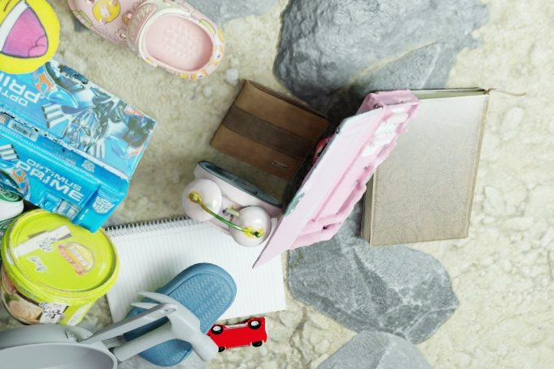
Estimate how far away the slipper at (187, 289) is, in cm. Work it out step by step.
Edges: (220, 267), (142, 358)
Real size across the line of sight ≈ 16.3 cm
Size in the image = √((220 - 142)² + (358 - 267)²) = 120 px
Focal length ≈ 740 px
Distance = focal length · real size / size in the image = 740 · 16.3 / 120 = 100.5 cm
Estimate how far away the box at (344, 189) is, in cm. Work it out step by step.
Edges: (373, 93), (255, 268)
Real size across the line of sight ≈ 24.9 cm
Size in the image = √((373 - 255)² + (268 - 93)²) = 211 px
Distance = focal length · real size / size in the image = 740 · 24.9 / 211 = 87.3 cm
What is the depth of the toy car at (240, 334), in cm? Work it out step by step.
Edges: (206, 333), (266, 325)
Real size across the line of sight ≈ 8.7 cm
Size in the image = √((266 - 206)² + (333 - 325)²) = 61 px
Distance = focal length · real size / size in the image = 740 · 8.7 / 61 = 105.5 cm
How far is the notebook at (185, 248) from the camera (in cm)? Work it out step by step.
Edges: (106, 293), (285, 289)
Real size across the line of sight ≈ 24.6 cm
Size in the image = √((285 - 106)² + (293 - 289)²) = 179 px
Distance = focal length · real size / size in the image = 740 · 24.6 / 179 = 101.7 cm
